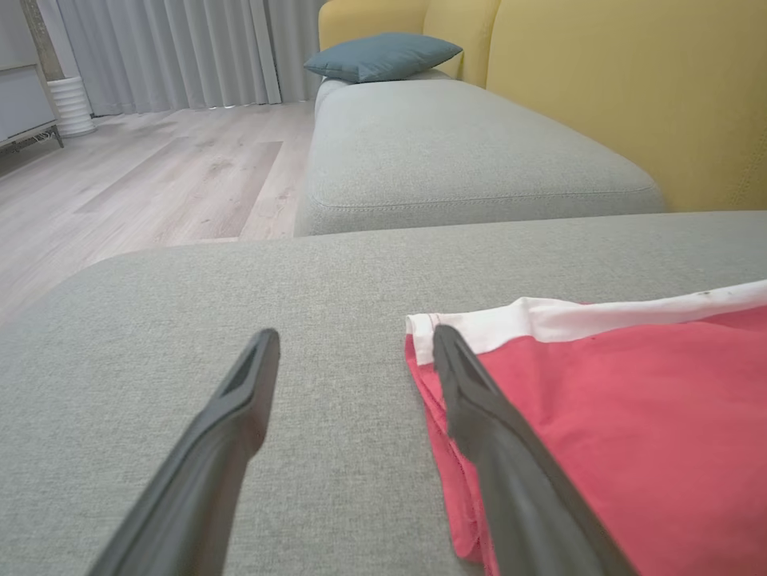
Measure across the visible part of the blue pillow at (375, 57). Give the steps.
True size ≈ 64.7 cm
Endpoints: (306, 63), (463, 51)
Size in the image = √((463 − 306)² + (63 − 51)²) = 157 px
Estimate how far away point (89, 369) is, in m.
0.252
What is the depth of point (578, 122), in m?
0.834
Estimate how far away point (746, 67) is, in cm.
46.8
